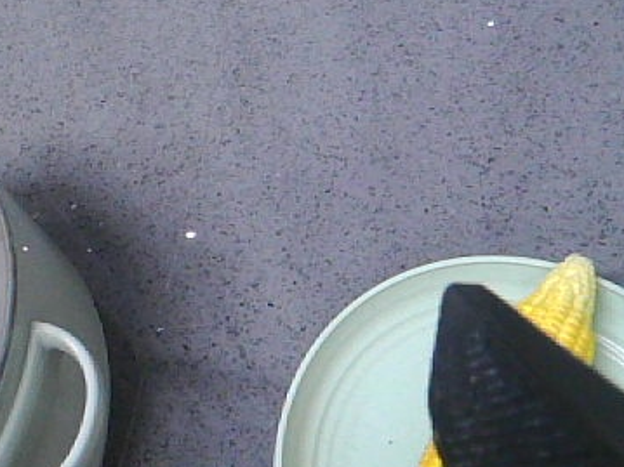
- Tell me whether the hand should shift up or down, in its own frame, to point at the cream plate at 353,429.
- down
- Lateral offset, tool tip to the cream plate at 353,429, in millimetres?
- right 67mm
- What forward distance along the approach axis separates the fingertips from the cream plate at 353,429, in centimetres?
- 21.5cm
